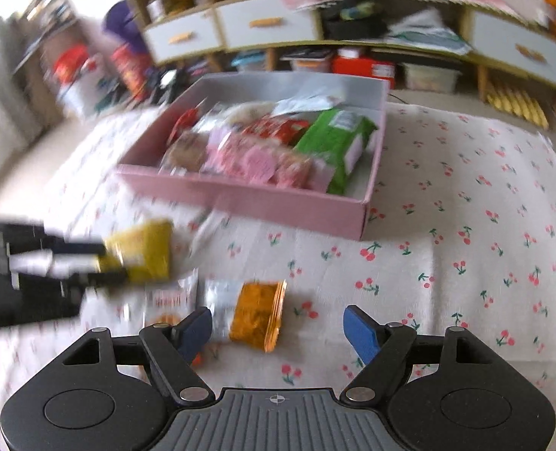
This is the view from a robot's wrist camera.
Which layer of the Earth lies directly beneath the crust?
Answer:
The mantle lies directly beneath the Earth's crust.
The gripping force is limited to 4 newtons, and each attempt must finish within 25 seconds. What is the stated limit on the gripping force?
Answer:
The gripping force is limited to 4 newtons.
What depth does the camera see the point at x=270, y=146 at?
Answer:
19.9 cm
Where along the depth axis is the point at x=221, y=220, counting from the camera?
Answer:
24.1 cm
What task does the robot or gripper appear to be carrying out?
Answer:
It appears to be moving small packets between the cloth and the open box.
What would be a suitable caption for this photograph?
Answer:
Small colourful packets lie on a patterned cloth in front of an open pink box.
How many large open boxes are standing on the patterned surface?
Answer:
There is one large open box on the patterned surface.
